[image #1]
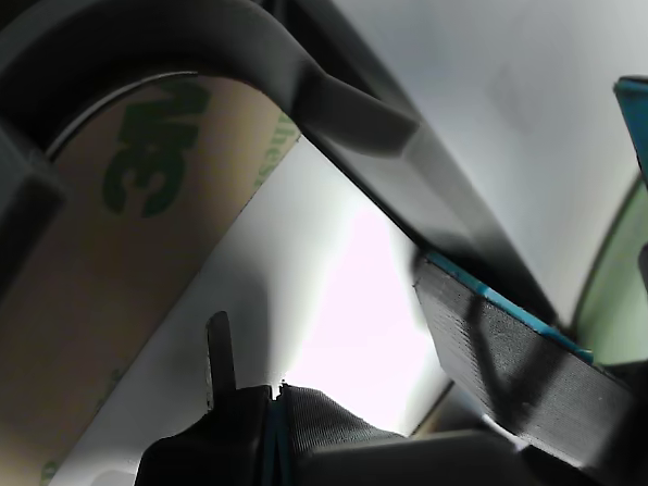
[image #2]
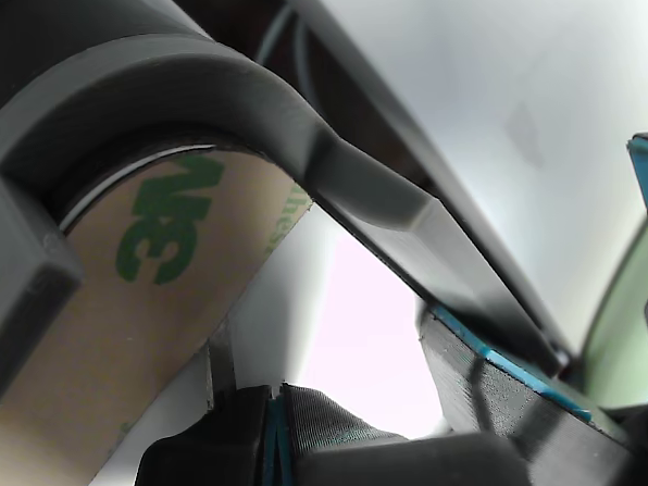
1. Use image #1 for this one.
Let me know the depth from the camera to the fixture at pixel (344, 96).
11.5 centimetres.
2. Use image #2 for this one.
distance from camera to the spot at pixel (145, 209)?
9.5 centimetres.
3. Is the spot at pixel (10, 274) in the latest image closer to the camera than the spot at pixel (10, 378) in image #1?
Yes.
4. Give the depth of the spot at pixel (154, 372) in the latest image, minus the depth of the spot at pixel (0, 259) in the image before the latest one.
4.2 centimetres.
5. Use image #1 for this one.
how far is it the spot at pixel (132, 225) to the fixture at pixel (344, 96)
3.9 centimetres.
